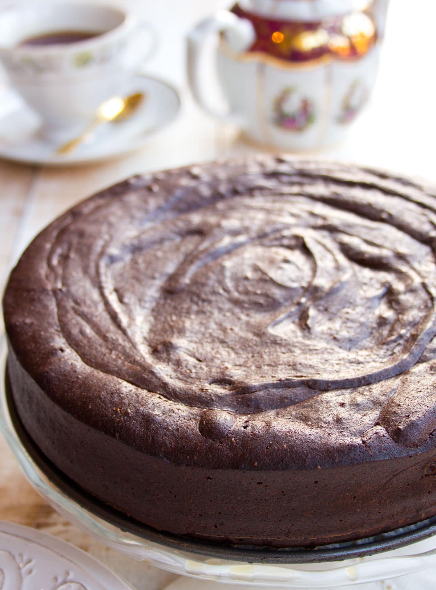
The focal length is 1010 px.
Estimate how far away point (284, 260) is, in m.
0.59
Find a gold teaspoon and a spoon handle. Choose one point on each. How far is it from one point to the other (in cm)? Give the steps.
Gold teaspoon: pixel (106, 115), depth ≈ 83.6 cm
Spoon handle: pixel (78, 139), depth ≈ 80.6 cm
Offset across the image ≈ 3.1 cm
Depth offset = 83.6 − 80.6 = 3.0 cm
Distance = √(offset across the image² + depth offset²) = √(3.1² + 3.0²) = 4.3 cm
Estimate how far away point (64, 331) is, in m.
0.55
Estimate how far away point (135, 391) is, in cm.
52.1
